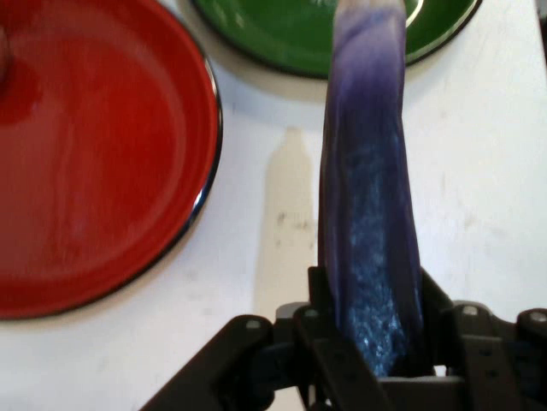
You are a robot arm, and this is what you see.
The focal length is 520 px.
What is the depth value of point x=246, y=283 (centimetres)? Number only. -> 33.5
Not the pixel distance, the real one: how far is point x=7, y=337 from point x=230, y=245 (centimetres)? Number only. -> 14.9
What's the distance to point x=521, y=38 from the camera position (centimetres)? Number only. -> 38.7
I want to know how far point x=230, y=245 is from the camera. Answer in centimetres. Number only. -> 34.2
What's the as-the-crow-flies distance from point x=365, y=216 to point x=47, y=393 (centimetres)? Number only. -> 25.4
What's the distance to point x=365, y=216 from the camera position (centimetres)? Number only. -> 15.7
